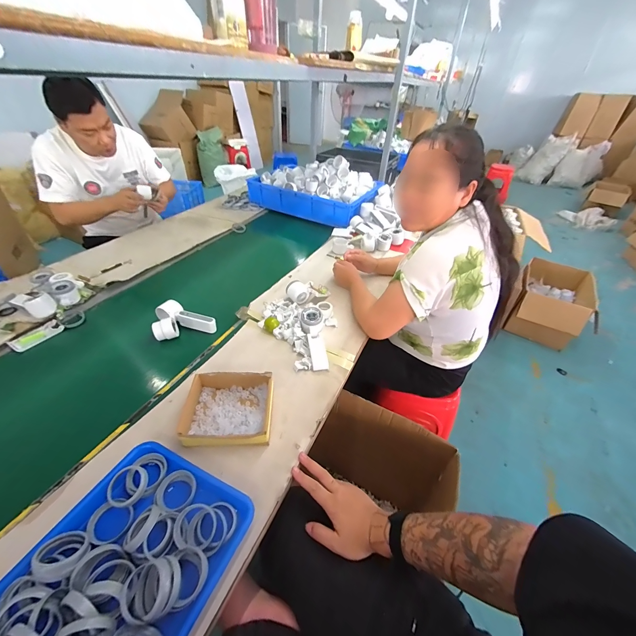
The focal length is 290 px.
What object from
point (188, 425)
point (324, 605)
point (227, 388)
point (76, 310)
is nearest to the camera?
point (324, 605)

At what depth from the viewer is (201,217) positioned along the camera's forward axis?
1488 mm

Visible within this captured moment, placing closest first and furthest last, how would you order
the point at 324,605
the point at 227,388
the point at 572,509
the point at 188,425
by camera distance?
1. the point at 324,605
2. the point at 188,425
3. the point at 227,388
4. the point at 572,509

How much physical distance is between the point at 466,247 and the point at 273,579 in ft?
2.502

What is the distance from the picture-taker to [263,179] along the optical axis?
1573 mm

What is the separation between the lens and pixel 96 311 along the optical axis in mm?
872

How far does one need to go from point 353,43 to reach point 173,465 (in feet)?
6.369

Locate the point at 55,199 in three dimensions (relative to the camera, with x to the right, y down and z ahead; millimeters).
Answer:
(-1264, -571, 1396)

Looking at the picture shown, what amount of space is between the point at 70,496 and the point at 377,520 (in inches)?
20.59

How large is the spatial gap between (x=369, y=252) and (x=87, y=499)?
1104mm

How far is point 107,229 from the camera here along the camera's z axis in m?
1.618

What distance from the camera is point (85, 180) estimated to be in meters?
1.378

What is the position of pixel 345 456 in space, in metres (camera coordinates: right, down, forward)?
(0.122, 0.610, 1.278)

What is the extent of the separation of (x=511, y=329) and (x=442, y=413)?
1.534 m

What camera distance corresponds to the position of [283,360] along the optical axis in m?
0.740

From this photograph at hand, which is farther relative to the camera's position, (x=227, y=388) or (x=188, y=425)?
(x=227, y=388)

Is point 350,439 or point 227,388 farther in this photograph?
point 350,439

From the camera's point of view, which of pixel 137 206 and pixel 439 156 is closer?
pixel 439 156

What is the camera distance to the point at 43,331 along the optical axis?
78.5 cm

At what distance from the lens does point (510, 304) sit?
2106mm

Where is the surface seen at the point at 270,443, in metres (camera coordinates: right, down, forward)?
(-0.094, 0.247, 0.568)

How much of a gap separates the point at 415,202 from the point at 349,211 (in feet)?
2.289

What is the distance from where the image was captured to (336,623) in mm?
431
